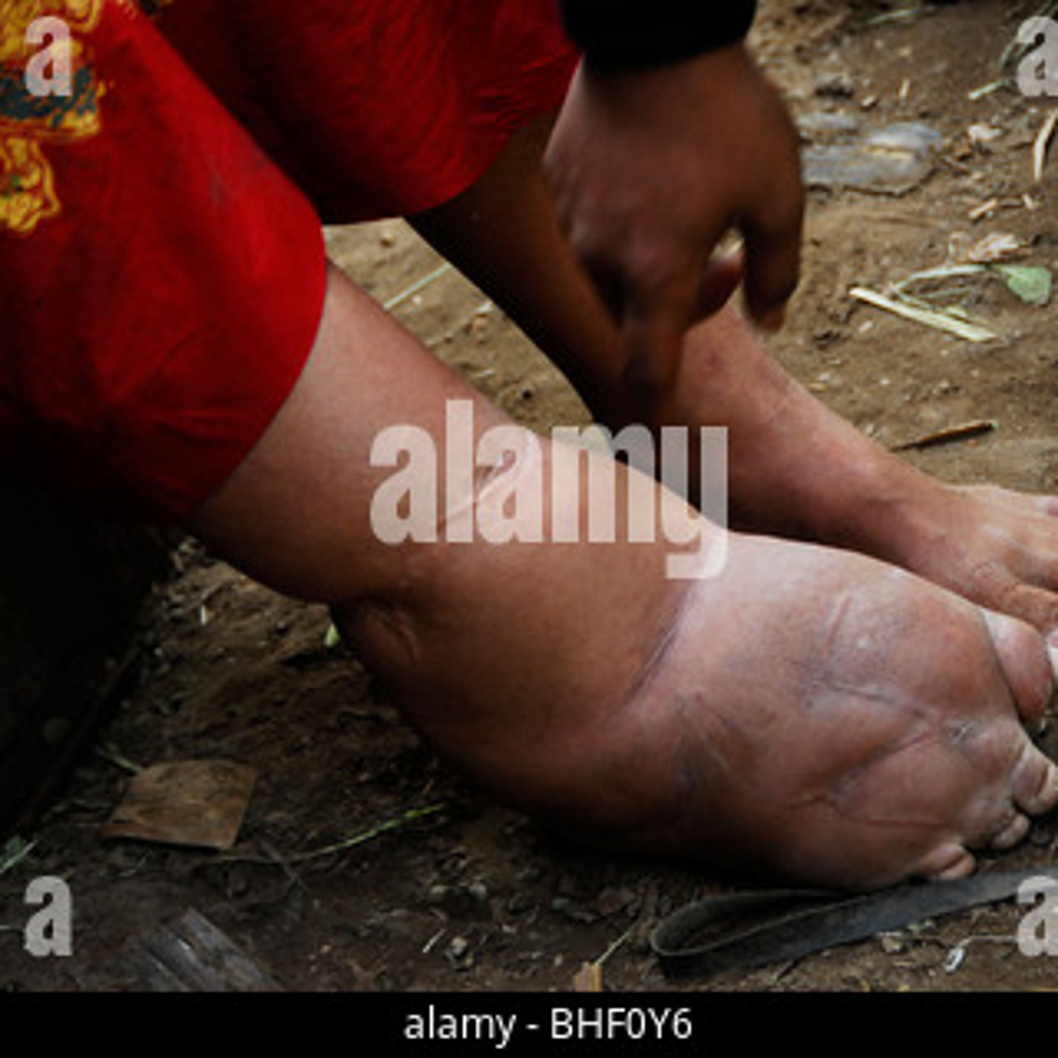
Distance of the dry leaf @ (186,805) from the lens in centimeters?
93.7
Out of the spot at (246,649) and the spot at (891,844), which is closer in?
spot at (891,844)
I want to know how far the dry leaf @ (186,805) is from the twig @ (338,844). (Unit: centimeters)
6.8
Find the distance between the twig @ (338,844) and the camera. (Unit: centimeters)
91.2
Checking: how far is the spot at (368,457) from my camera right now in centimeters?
77.8
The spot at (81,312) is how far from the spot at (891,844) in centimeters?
32.5
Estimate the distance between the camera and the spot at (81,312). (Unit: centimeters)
74.3
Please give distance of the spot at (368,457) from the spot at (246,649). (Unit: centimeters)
27.6
